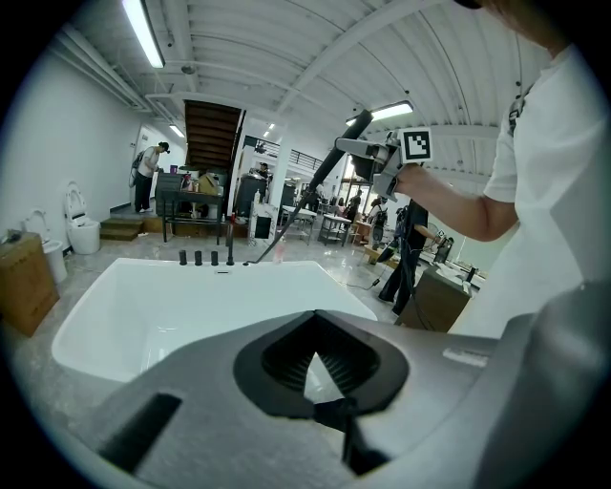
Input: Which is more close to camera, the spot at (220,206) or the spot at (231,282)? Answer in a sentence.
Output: Weighing the spot at (220,206) against the spot at (231,282) for camera distance, the nearer is the spot at (231,282).
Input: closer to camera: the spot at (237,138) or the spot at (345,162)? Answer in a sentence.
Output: In the depth comparison of the spot at (237,138) and the spot at (345,162), the closer one is the spot at (237,138).
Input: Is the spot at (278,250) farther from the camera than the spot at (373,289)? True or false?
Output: false
